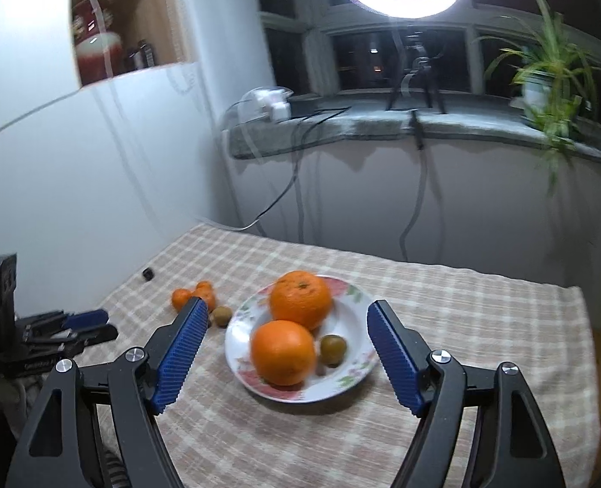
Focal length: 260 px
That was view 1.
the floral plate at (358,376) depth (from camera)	22.4 centimeters.
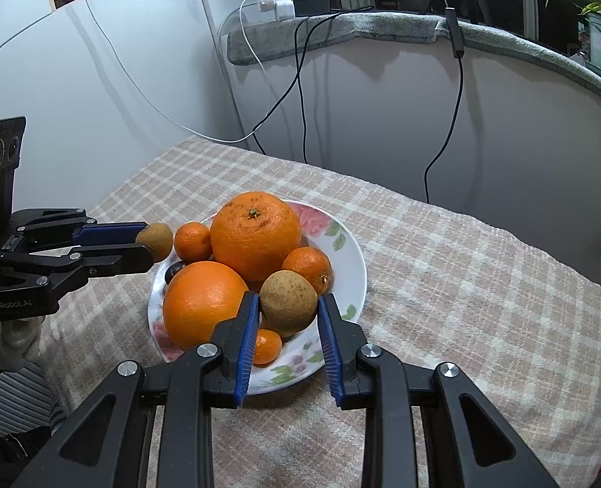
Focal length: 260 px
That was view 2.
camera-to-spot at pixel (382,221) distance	26.1 centimeters.
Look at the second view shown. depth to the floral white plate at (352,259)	20.0 centimeters.
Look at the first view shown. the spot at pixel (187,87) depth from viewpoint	51.1 centimeters.
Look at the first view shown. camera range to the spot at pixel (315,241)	66.9 centimeters.
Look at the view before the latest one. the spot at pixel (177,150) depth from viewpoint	53.6 centimeters.
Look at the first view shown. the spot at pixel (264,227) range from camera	73.6 centimeters.
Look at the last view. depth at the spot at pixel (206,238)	21.6 centimeters.
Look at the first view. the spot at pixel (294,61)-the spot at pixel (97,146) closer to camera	The spot at pixel (97,146).
